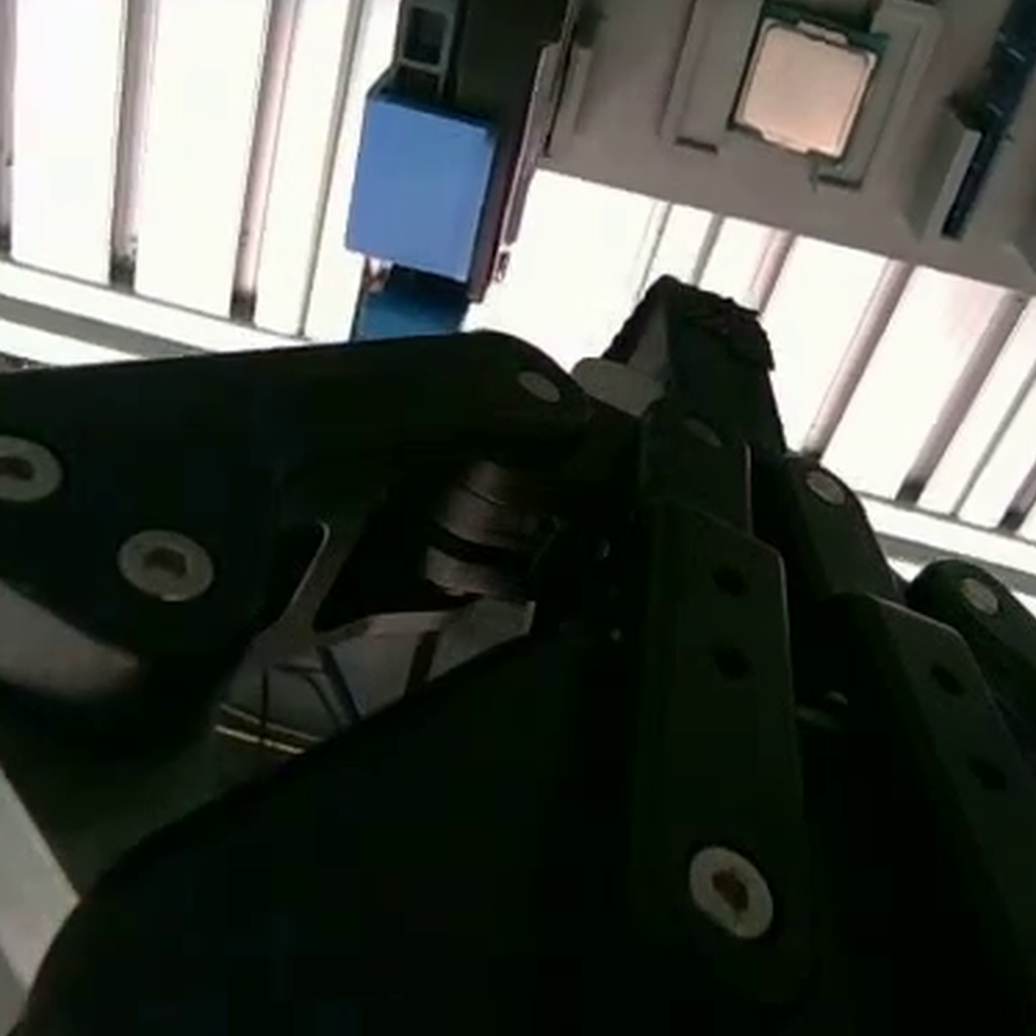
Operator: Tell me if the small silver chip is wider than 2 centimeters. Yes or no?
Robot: Yes
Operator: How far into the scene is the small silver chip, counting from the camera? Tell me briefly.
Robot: The estimated depth of the small silver chip from the camera is 30.1 centimeters.
